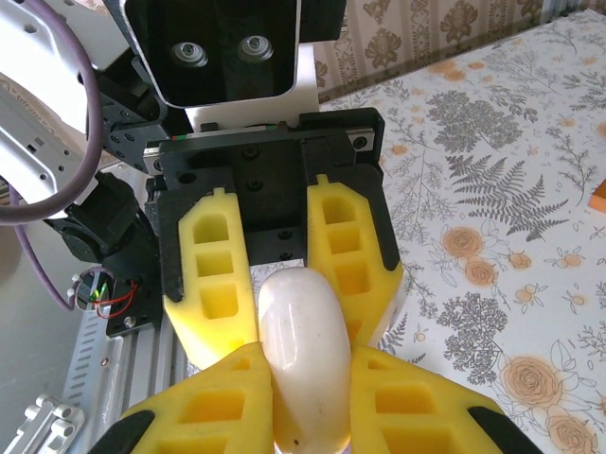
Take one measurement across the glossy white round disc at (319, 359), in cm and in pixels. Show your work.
Physical size ≈ 1.8 cm
Opposite edges: (270, 367), (351, 355)
Size in the image = √((351 - 270)² + (367 - 355)²) = 82 px
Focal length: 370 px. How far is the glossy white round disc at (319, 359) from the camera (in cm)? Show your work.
Distance from the camera = focal length × physical size / size in the image = 370 × 1.8 / 82 = 8.1 cm
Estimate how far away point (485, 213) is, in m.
0.41
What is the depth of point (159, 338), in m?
0.43
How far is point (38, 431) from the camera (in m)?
0.37
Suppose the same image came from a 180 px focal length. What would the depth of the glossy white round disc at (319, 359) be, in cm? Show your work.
Distance from the camera = focal length × physical size / size in the image = 180 × 1.8 / 82 = 4.0 cm
